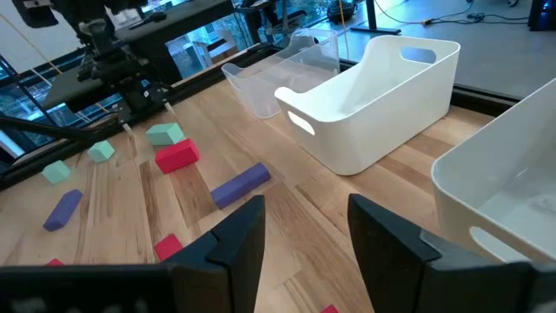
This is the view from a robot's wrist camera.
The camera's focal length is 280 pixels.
remaining fingertip advance to the white bin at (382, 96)?
about 18.4 centimetres
In this camera frame, is the white bin above or below where the gripper is pointing, i.e. should it move up or down?
up
Identify whether the white bin is left or right of the gripper in the image.
right
